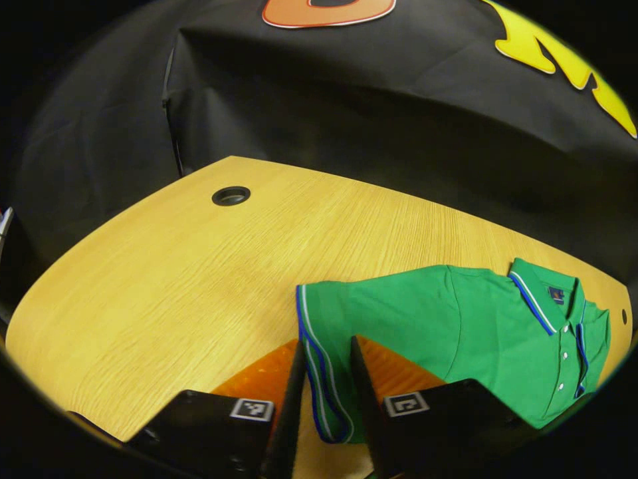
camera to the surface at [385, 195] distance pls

0.282 m.

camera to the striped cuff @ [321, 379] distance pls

0.099 m.

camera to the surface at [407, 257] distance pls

0.187 m.

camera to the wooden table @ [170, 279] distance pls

0.153 m.

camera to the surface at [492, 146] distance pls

0.210 m.

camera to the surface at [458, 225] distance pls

0.239 m.

